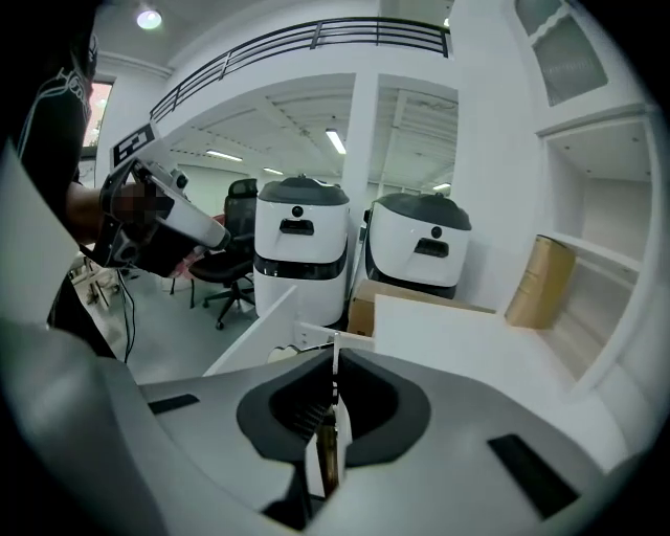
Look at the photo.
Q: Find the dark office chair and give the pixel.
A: (x=225, y=274)
